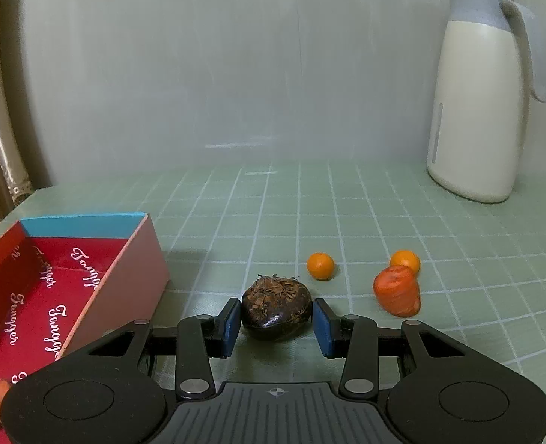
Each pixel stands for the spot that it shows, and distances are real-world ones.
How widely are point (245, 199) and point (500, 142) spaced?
292 mm

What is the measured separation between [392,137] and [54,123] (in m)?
0.618

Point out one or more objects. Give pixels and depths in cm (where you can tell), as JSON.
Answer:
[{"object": "curtain", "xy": [0, 128]}, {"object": "dark brown rough-topped fruit", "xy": [277, 307], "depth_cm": 13.2}, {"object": "red box", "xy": [90, 222], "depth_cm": 17.8}, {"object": "orange-red fruit", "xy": [397, 295], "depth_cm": 15.4}]

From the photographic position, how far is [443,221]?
24.0 cm

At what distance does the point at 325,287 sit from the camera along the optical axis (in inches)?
7.31

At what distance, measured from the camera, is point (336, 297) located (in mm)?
177

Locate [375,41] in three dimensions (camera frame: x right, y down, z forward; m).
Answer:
(0.136, -0.245, 0.304)

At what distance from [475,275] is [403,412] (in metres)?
0.184

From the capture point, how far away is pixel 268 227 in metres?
0.251

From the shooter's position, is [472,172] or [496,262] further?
[472,172]

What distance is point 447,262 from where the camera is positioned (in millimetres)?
192

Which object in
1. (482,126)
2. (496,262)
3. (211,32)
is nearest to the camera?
(496,262)

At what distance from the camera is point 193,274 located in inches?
8.06

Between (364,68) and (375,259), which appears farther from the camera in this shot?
(364,68)

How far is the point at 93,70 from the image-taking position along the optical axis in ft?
1.171

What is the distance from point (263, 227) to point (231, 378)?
0.141 m

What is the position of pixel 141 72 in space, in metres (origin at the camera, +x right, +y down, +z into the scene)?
(-0.205, -0.235, 0.360)

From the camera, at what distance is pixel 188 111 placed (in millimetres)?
390
